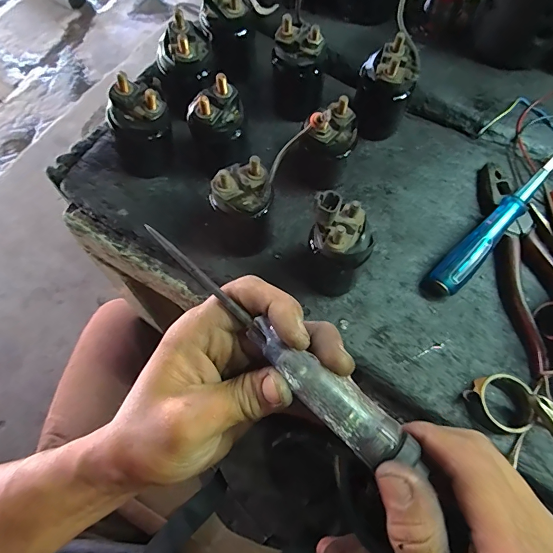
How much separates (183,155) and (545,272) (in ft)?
1.152

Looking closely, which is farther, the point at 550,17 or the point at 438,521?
the point at 550,17

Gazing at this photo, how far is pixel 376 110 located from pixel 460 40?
0.167 m

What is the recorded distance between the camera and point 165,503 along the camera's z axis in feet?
1.681

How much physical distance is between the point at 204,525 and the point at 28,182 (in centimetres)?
131.5

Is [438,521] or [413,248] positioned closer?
[438,521]

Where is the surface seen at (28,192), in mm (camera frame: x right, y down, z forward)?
(-826, -282, 1395)

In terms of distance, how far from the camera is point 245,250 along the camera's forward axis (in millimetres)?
369

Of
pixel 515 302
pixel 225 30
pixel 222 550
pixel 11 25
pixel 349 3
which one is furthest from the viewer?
pixel 11 25

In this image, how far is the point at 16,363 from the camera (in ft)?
3.828

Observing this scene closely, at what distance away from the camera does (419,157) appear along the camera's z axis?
40.8 cm

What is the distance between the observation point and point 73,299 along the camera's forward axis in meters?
1.249

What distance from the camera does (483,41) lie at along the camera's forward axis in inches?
16.82

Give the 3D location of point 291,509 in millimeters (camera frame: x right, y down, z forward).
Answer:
(39, 580, 1002)

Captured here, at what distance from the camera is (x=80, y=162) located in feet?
1.273

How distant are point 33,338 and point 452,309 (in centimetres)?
121.1

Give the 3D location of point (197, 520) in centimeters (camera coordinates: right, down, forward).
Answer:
(-9.6, 30.0, 49.9)

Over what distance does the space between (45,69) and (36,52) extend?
15.3 centimetres

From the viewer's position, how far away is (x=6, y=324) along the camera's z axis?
4.050 feet

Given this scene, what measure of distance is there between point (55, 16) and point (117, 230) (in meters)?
2.403

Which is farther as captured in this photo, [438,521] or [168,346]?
[168,346]

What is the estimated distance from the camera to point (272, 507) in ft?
3.330

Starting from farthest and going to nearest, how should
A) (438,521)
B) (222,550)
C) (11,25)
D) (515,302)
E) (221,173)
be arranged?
1. (11,25)
2. (222,550)
3. (515,302)
4. (221,173)
5. (438,521)
